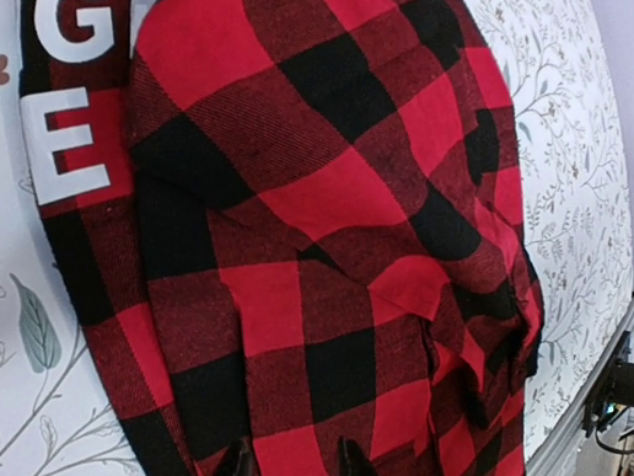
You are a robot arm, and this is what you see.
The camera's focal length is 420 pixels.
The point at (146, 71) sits 10.9 centimetres from the camera.
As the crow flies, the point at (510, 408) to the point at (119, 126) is 31.3 centimetres.
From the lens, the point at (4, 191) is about 11.2 centimetres away.
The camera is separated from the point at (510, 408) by 28.1 centimetres.
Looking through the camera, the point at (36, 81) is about 10.8 centimetres away.
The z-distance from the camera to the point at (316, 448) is 17.4 centimetres.
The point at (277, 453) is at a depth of 16.2 centimetres.
